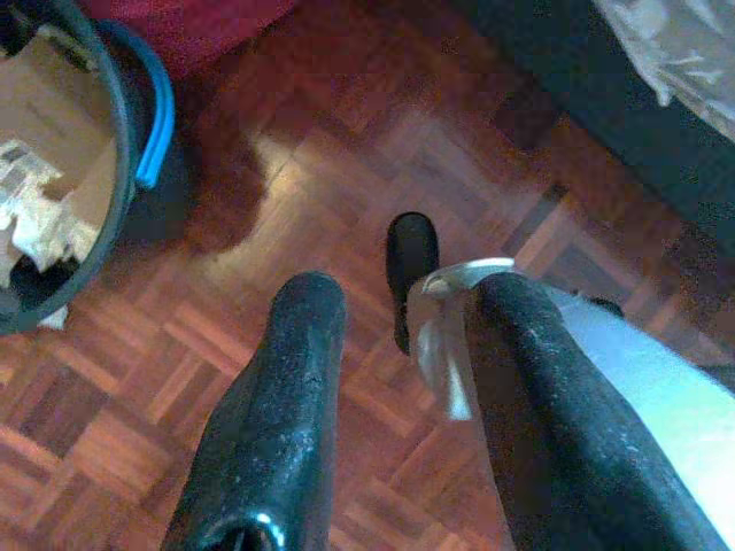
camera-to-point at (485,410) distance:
3.6 inches
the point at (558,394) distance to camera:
2.5 inches
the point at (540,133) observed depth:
24.1 inches
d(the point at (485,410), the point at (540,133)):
23.7 inches
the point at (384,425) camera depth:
25.9 inches
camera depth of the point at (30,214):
17.1 inches
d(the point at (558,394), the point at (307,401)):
1.3 inches
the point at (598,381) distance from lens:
2.5 inches
